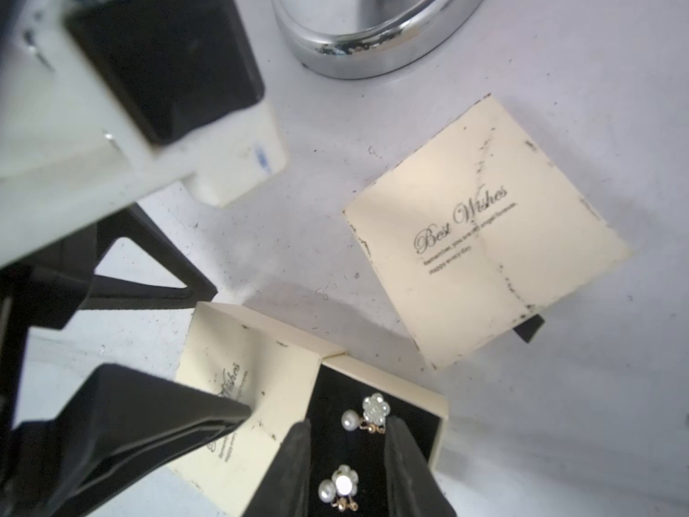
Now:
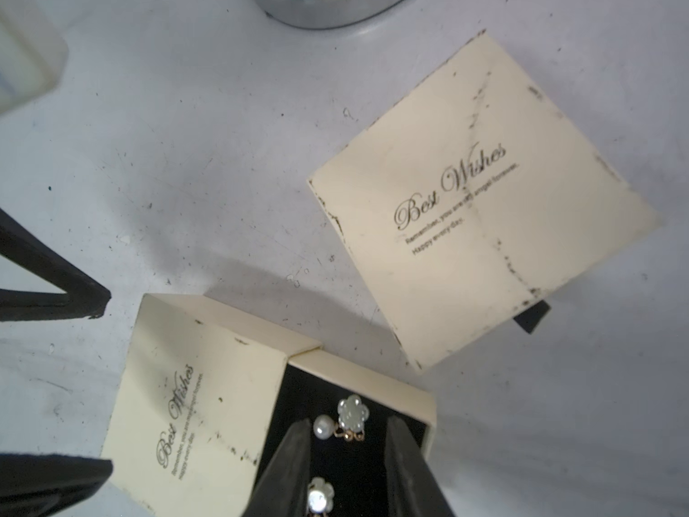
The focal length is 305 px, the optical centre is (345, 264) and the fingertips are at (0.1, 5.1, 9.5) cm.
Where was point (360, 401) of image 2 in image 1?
[383, 399]
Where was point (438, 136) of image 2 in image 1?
[451, 178]
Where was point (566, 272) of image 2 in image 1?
[557, 292]
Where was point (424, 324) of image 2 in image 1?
[439, 332]
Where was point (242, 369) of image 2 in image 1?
[282, 367]
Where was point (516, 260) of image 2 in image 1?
[515, 281]
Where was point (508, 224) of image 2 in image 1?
[509, 251]
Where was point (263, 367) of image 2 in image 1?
[301, 366]
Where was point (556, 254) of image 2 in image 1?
[549, 276]
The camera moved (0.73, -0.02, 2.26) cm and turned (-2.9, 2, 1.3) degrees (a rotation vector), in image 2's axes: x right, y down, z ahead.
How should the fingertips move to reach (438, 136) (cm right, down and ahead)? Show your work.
Same point in image 1: (451, 178)
Lens distortion: small, but non-square pixels can throw off triangulation
Estimated depth ≈ 10.4 cm
Right of the camera ≈ 3.2 cm
Down from the camera ≈ -4.1 cm
Offset = (right, down, depth) - fingertips = (3.2, -4.1, 10.4) - (0.1, 5.1, 9.5) = (3.1, -9.2, 0.9) cm
Would closing now pinch that exact spot? no
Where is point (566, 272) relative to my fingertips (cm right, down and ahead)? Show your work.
Same point in image 1: (557, 292)
Lens distortion: small
With the camera's turn undone = (557, 292) rotated by (2.9, -2, -1.3) degrees = (541, 271)
Parallax in x = 541 - 566 = -25 px
Pixels from centre = 541 - 345 = 196 px
Depth = (focal length · move right - pixels from centre · move ahead) / parallax = (305 · 0.73 - 196 · 2.26) / (-25) = (222.65 - 442.96) / (-25) = -220.31 / (-25) = 8.8 cm
Right of the camera = (x - centre x) · depth / focal length = (566 - 345) · 8.8 / 305 = 6.4 cm
Down from the camera = (y - centre y) · depth / focal length = (272 - 264) · 8.8 / 305 = 0.2 cm
Offset = (right, down, depth) - fingertips = (6.4, 0.2, 8.8) - (0.1, 5.1, 9.5) = (6.3, -4.9, -0.7) cm
Would closing now pinch that exact spot? no
